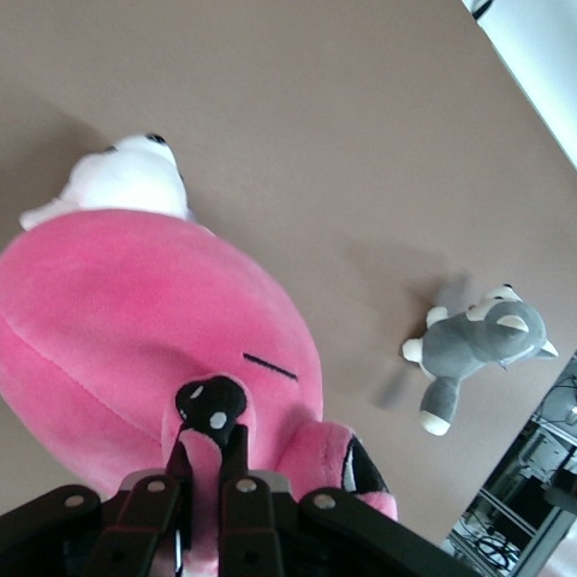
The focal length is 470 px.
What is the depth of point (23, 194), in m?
0.473
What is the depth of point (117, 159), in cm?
36.8
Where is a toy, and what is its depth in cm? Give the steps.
Position in the image: (132, 331)
Opposite edges: (53, 452), (305, 326)
Span in pixels = √((305 − 53)² + (452 − 326)²) = 282 px
Real span ≈ 11.4 cm
Depth = focal length × real span / span in pixels = 470 × 11.4 / 282 = 19.0 cm
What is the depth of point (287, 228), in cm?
62.5
